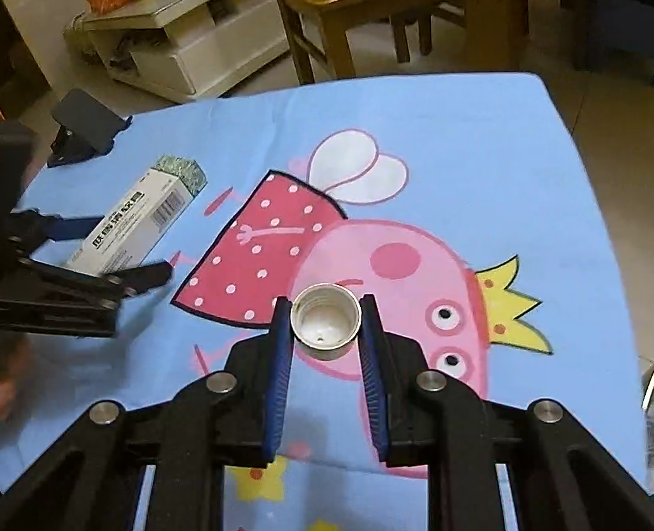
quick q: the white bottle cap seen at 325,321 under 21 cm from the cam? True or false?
true
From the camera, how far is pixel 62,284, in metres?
0.181 m
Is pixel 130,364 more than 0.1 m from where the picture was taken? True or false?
true
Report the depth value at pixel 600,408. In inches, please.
5.7 in
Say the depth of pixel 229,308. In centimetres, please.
23.0 cm
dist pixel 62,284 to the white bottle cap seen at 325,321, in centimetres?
15.7 cm
